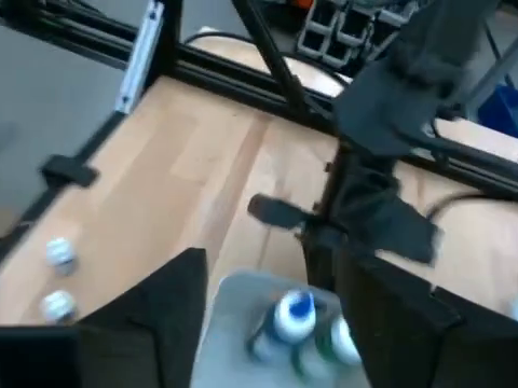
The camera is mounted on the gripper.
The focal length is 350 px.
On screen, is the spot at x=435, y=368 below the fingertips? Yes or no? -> yes
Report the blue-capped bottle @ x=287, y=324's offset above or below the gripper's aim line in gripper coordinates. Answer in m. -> down by 0.120 meters
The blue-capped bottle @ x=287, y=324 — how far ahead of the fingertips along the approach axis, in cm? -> about 10.7 centimeters
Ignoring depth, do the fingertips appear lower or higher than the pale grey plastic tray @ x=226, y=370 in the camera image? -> higher
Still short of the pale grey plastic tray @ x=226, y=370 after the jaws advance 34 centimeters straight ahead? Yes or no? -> no
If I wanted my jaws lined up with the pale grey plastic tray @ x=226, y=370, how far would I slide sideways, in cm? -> left by 2.2 centimeters
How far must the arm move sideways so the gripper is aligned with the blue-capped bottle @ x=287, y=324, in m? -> right by 0.024 meters
